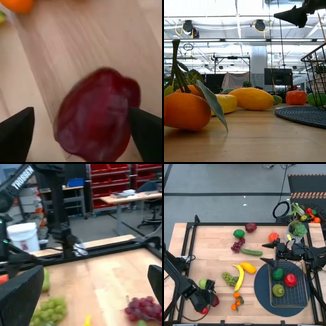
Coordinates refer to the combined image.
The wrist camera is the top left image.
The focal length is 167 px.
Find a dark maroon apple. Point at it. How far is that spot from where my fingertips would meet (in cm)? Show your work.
Where the fingertips would meet: pixel (80, 115), depth ≈ 11.0 cm
Dark maroon apple: pixel (97, 116), depth ≈ 13.6 cm
Ahead = object depth - fingertip depth = 13.6 - 11.0 = 2.6 cm
Right of the fingertips ≈ 1.6 cm
Down from the fingertips ≈ 0.5 cm
Straight-line distance = √(ahead² + right² + down²) = √(2.6² + 1.6² + 0.5²) = 3.1 cm
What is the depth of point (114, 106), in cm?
13.5
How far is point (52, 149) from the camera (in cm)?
18.2
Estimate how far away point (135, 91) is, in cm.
14.2
